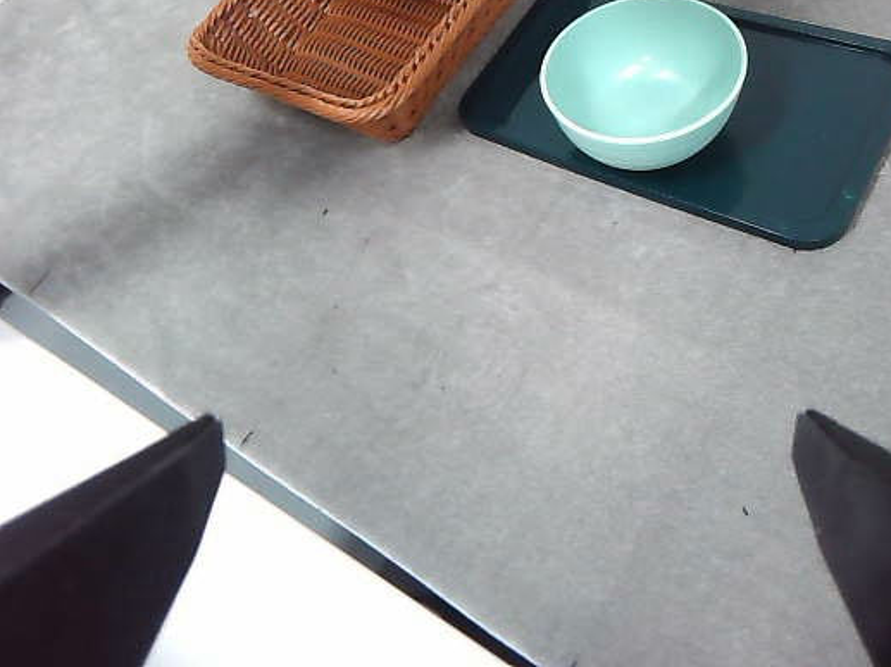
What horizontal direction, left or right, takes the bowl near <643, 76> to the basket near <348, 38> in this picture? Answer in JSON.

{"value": "left"}

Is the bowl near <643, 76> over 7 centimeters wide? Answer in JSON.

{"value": true}

